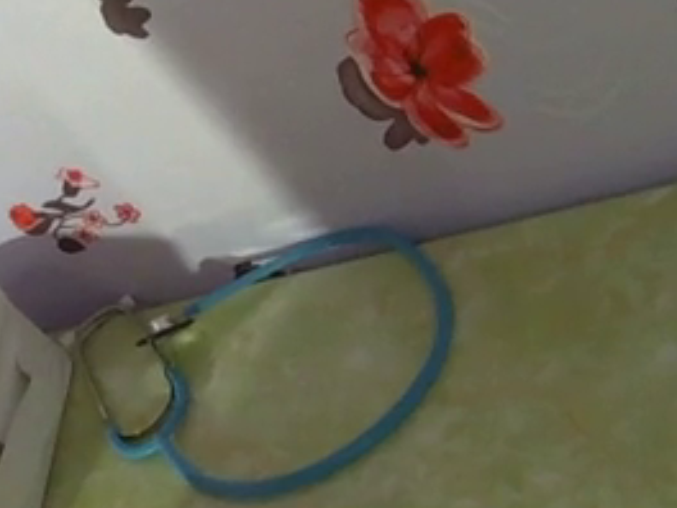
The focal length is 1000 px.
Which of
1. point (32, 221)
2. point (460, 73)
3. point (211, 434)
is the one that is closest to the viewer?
point (460, 73)

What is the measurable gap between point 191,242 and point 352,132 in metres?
0.174

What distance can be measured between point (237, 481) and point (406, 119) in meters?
0.239

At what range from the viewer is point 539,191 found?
62.6 cm

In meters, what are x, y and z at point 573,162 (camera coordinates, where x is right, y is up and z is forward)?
(0.134, 0.052, 0.606)

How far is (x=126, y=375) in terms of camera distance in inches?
28.62

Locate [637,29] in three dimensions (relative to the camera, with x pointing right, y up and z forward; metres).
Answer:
(0.149, 0.113, 0.532)

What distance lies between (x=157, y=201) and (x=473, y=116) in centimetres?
24.0

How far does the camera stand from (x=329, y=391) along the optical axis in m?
0.609

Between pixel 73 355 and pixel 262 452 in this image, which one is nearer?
pixel 262 452

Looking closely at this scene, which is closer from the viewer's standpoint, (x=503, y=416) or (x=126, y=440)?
(x=503, y=416)

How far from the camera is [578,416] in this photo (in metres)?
0.507

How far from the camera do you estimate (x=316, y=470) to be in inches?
22.26

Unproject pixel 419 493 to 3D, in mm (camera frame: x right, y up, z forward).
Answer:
(41, -125, 525)

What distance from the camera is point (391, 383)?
0.586 meters

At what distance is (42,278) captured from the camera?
811 millimetres

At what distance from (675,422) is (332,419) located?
195mm

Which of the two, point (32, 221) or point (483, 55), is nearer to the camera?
point (483, 55)

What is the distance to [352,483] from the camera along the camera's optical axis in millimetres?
552

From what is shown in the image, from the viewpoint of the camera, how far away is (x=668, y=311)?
0.521 metres

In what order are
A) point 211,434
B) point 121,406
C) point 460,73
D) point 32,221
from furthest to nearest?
1. point 32,221
2. point 121,406
3. point 211,434
4. point 460,73

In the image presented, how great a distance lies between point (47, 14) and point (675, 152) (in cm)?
37.5

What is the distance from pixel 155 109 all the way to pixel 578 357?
30.3cm
